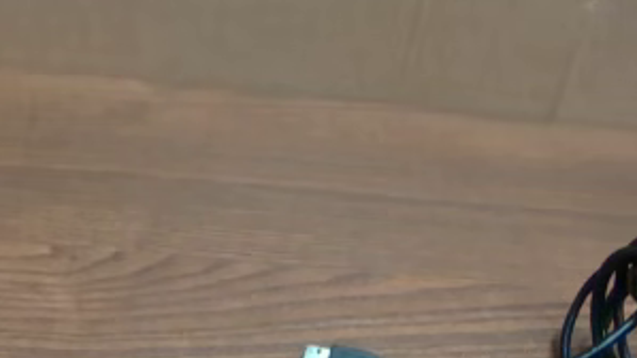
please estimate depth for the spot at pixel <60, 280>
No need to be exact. 14 inches
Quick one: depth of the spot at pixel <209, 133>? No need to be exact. 21 inches
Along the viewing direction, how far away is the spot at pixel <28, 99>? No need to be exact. 21 inches
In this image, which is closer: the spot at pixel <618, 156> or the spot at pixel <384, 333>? The spot at pixel <384, 333>
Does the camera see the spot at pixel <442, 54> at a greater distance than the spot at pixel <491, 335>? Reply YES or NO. YES
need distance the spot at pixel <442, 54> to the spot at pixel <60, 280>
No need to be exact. 16 inches
